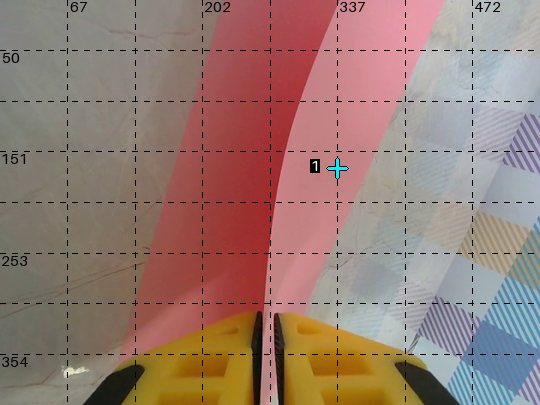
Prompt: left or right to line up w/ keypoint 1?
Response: Looks like right.

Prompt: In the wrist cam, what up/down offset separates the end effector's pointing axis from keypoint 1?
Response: Just 0.025 m up.

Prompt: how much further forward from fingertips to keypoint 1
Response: Keypoint 1: 0.063 m.

